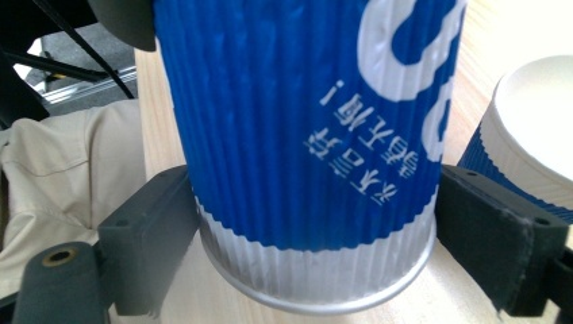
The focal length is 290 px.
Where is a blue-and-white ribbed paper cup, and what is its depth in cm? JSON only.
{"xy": [311, 78], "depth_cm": 4.8}
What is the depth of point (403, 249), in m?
0.07
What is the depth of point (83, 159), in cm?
34.6
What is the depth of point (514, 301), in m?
0.07
